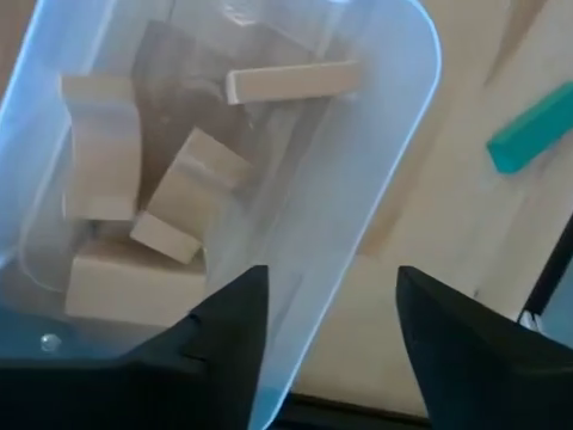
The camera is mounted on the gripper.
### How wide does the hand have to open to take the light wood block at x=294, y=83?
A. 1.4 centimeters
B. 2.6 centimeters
A

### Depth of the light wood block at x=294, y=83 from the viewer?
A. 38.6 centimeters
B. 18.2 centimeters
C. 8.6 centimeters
B

